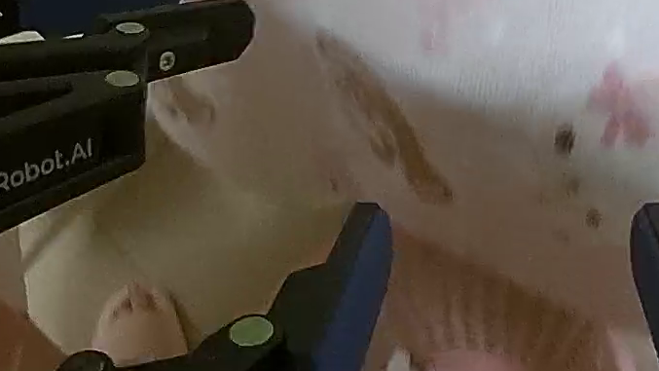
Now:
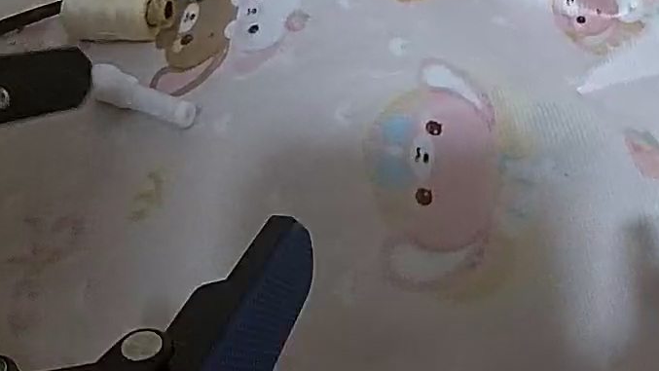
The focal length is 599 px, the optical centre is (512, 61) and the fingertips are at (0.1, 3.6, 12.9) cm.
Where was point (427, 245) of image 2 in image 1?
out of view
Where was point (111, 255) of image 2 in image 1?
[529, 5]
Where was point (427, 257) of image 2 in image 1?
out of view
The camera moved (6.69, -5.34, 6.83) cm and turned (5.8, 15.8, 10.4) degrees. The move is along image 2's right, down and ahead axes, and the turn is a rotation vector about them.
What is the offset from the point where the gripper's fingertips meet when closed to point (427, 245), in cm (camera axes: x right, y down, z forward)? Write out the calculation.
Match in image 1: out of view, so can't triangulate
Depth by eye ~ 16.3 cm
Right of the camera ~ -2.4 cm
Down from the camera ~ 5.2 cm
Offset = (right, down, depth) - fingertips = (-2.4, 5.2, 16.3) - (0.1, 3.6, 12.9) = (-2.5, 1.6, 3.4) cm
Between the fingers? no
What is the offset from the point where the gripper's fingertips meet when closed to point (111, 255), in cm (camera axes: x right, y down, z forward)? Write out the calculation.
Match in image 1: (529, 5)
Lens distortion: too large to triangulate
Depth by eye ~ 14.6 cm
Right of the camera ~ -12.3 cm
Down from the camera ~ 5.9 cm
Offset = (right, down, depth) - fingertips = (-12.3, 5.9, 14.6) - (0.1, 3.6, 12.9) = (-12.4, 2.3, 1.7) cm
Between the fingers? no
